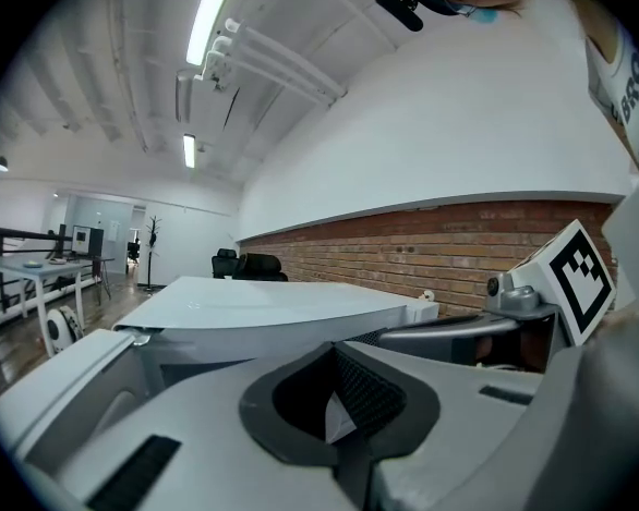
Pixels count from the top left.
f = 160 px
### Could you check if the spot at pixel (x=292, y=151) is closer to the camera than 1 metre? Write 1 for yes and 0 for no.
0

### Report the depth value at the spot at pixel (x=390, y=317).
0.24 metres

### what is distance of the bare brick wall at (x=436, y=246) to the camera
0.74 metres

